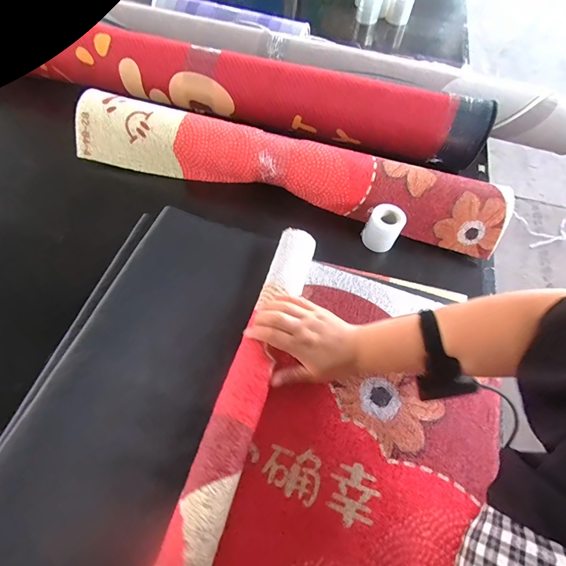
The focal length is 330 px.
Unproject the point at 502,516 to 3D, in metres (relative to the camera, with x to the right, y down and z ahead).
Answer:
(0.152, 0.162, 0.226)

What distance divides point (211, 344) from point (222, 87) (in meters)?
0.525

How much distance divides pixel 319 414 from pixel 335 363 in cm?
7.6

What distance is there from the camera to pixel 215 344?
44.9cm

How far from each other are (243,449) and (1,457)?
10.44 inches

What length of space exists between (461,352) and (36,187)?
78.7 centimetres

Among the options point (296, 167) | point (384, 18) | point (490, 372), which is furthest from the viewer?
point (384, 18)

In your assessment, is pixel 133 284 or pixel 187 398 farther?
pixel 133 284

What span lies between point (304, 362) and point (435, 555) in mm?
252

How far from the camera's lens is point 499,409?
1.479 ft

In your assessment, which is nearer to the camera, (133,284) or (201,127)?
(133,284)

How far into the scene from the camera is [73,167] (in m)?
0.671

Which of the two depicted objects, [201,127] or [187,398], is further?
[201,127]

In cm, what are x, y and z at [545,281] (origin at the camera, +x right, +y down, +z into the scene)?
(127.8, -1.0, 158.7)

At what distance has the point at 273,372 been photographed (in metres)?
0.418

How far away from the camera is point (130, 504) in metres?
0.366

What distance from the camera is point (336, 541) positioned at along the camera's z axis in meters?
0.364

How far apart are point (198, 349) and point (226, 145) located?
0.365 metres

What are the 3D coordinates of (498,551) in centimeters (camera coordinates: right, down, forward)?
(14.3, 17.8, 21.7)

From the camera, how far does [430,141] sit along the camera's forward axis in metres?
0.652

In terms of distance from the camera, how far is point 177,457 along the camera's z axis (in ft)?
1.271

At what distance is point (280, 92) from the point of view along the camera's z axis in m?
0.649

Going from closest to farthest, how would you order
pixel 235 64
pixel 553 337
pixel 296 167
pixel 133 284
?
1. pixel 553 337
2. pixel 133 284
3. pixel 296 167
4. pixel 235 64
